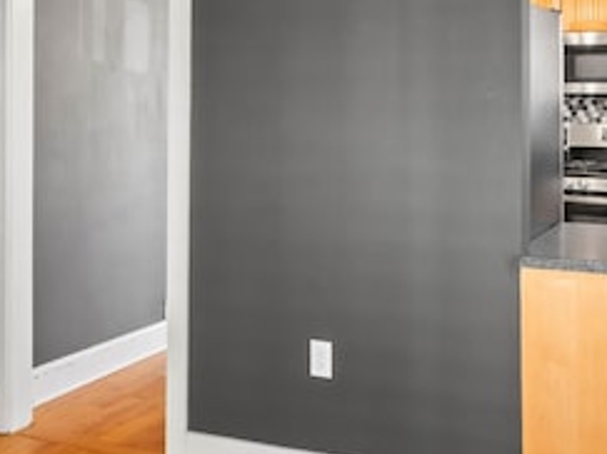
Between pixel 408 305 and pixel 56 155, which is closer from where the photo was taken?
pixel 408 305

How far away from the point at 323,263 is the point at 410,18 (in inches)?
35.5

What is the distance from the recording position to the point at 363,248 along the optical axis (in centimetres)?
331

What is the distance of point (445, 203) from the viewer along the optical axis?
124 inches

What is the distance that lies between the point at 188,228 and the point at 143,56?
184cm

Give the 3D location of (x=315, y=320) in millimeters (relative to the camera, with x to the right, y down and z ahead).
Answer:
(46, 321, 3422)

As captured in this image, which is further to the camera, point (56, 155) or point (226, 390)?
point (56, 155)

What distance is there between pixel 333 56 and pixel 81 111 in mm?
1825

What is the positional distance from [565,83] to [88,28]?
2958 mm

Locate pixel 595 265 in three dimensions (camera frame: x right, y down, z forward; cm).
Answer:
(90, 11, 295)

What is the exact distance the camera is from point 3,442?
4.04 metres

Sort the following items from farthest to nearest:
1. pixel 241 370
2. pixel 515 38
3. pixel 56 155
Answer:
pixel 56 155
pixel 241 370
pixel 515 38

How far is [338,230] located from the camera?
335 cm

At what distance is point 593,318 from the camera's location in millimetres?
2976

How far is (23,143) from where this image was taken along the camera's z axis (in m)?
4.04

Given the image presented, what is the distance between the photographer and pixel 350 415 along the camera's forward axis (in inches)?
134

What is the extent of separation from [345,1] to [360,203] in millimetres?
703

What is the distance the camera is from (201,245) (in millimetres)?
3610

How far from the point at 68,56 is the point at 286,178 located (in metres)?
1.69

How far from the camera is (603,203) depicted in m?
5.52

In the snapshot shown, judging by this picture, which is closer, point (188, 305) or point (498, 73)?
point (498, 73)

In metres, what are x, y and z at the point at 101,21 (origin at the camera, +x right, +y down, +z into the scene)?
(-1.02, -1.04, 4.77)

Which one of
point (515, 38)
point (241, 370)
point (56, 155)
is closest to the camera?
point (515, 38)
